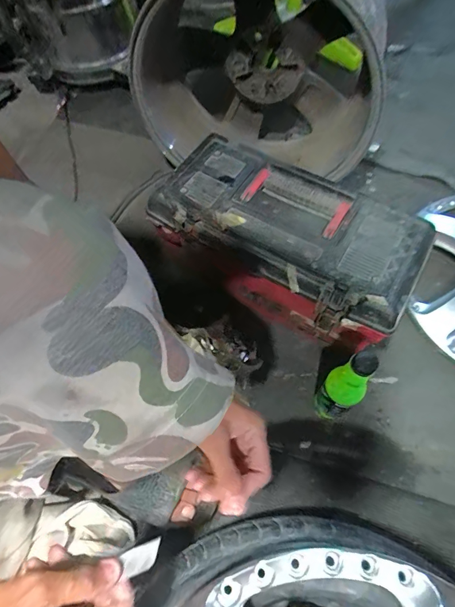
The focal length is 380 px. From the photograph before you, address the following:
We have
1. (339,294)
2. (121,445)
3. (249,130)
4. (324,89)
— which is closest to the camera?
(121,445)

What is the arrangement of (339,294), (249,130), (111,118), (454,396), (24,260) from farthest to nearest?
(111,118) → (249,130) → (454,396) → (339,294) → (24,260)

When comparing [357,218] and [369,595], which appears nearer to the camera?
[369,595]

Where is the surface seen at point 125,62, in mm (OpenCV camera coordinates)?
(-273, -644, 1018)

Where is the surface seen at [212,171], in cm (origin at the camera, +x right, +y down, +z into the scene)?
(-2.4, -21.7, 62.5)

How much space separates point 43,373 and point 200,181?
1.716 ft

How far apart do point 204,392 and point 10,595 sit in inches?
9.02

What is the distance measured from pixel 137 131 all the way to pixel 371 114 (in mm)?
627

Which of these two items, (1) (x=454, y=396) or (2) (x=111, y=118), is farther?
(2) (x=111, y=118)

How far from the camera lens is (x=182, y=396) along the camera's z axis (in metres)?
0.16

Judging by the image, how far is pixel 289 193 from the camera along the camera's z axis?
608 mm

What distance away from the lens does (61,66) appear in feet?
3.32

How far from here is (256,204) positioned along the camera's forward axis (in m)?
0.59

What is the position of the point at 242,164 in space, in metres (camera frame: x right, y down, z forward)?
(0.026, -0.234, 0.638)

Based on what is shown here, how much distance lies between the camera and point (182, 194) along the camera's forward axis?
1.967ft

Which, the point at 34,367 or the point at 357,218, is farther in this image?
the point at 357,218

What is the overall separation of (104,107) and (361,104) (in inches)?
27.93

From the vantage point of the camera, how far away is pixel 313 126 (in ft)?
2.81

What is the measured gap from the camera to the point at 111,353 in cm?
14.7

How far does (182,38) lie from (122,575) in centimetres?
88.1

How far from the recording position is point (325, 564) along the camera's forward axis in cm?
35.5

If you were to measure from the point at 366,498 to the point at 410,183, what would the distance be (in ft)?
2.29

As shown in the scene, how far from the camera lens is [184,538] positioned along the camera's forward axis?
53.0 cm
